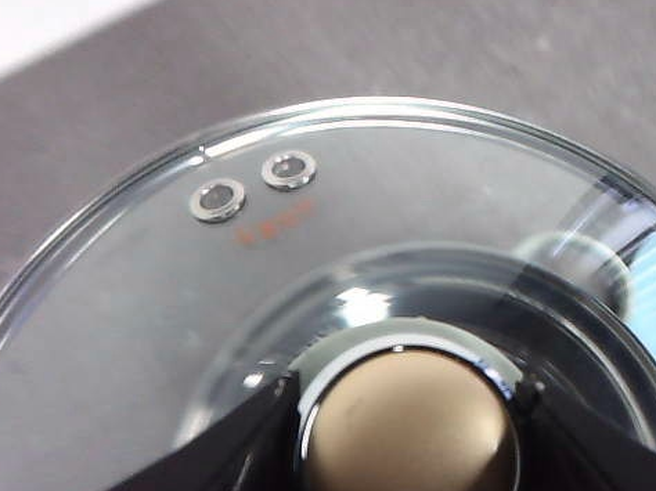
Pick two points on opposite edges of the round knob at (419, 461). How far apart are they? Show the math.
Actual size ~ 3.7 cm
Edges: (305, 461), (518, 461)
Size in the image = 518 - 305 = 213 px
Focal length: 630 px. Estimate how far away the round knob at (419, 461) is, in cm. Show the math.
Distance from the camera = focal length * actual size / size in the image = 630 * 3.7 / 213 = 10.9 cm
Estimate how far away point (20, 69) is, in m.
0.603
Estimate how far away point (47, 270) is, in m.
0.181
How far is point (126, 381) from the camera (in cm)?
18.0
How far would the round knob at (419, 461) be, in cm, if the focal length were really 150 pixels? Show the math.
Distance from the camera = focal length * actual size / size in the image = 150 * 3.7 / 213 = 2.6 cm
